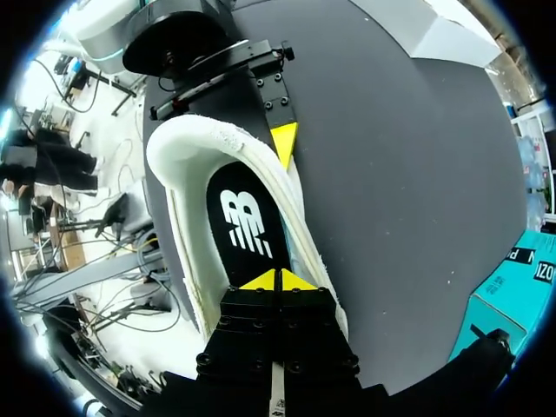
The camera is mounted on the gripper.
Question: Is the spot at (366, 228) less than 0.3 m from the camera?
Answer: Yes

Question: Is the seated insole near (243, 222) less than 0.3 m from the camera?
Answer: Yes

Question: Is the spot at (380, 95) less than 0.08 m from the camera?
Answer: No

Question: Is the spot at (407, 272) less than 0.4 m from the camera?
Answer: Yes

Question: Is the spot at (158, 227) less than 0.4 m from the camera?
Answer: Yes

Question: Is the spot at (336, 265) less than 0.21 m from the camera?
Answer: Yes

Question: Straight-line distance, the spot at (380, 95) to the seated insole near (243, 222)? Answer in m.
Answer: 0.196 m

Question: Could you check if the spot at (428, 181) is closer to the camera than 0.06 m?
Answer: No

